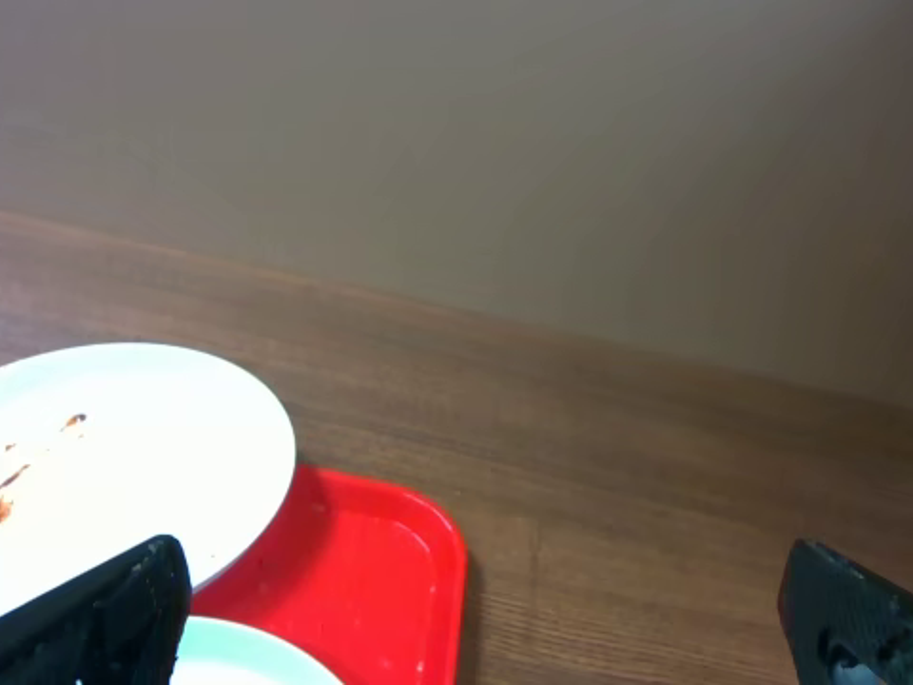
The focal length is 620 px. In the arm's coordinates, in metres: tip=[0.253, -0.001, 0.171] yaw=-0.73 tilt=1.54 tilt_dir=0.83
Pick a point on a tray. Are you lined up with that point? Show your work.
Tray: pixel (381, 564)
Where the gripper would land, going straight down: below the image
Gap right in the image ~ -0.016 m
Gap up in the image ~ 0.166 m
Image right, in the arm's axes = (cos(yaw), sin(yaw)) = (cos(-0.73), sin(-0.73)) = (0.745, -0.667)
Image up, in the arm's axes = (-sin(yaw), cos(yaw)) = (0.667, 0.745)
Move = gap right * image right + gap up * image up = -0.016 * (0.745, -0.667) + 0.166 * (0.667, 0.745) = (0.099, 0.134) m
Goal = tip + move = (0.253, -0.001) + (0.099, 0.134) = (0.352, 0.133) m
Length of the move = sqrt(0.099**2 + 0.134**2) = 0.167 m
Lined up (within 0.02 m)? 0.167 >= 0.02, so no
